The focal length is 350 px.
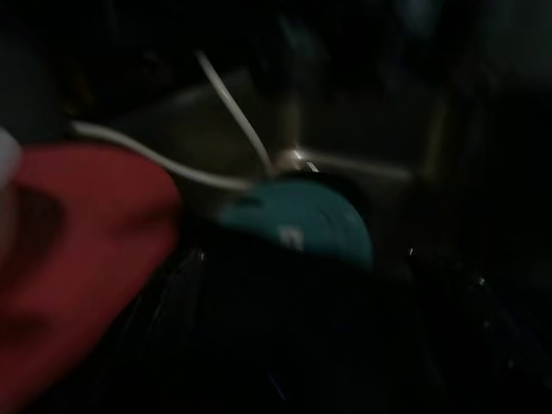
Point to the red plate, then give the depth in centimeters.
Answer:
(78, 250), 15.4 centimeters

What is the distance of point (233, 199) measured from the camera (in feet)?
1.629

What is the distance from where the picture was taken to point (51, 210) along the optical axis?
17.8cm

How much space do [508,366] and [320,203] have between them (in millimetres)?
447

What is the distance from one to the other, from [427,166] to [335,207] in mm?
237

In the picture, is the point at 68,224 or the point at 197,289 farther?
the point at 68,224

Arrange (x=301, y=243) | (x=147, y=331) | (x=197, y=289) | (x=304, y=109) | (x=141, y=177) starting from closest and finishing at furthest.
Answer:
(x=147, y=331) → (x=197, y=289) → (x=141, y=177) → (x=301, y=243) → (x=304, y=109)

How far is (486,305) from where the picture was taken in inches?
2.83

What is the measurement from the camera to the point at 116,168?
20.1cm

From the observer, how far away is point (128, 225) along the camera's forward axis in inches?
6.59

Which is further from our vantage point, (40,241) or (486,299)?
(40,241)

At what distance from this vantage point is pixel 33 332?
5.04 inches

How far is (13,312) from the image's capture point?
137mm

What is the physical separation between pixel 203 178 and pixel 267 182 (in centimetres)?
10.8

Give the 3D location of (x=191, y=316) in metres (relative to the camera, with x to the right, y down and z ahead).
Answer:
(-0.024, 0.029, 0.092)

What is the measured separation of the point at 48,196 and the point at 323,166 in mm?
532

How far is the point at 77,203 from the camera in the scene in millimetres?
179

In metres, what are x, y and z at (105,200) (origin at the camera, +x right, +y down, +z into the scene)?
(-0.094, -0.003, 0.184)
